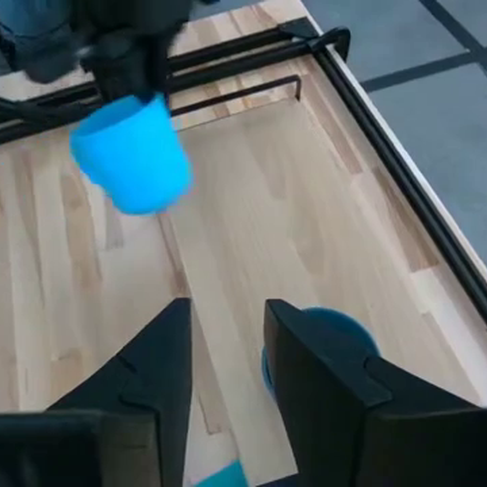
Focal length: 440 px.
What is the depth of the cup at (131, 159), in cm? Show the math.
Physical size ≈ 10.5 cm
Edges: (109, 104), (152, 212)
Size in pixels = √((152 − 109)² + (212 − 104)²) = 116 px
Distance from the camera = focal length × physical size ÷ size in pixels = 440 × 10.5 ÷ 116 = 39.8 cm
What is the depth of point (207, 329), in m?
0.422
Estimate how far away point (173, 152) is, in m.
0.405
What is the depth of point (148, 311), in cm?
60.0
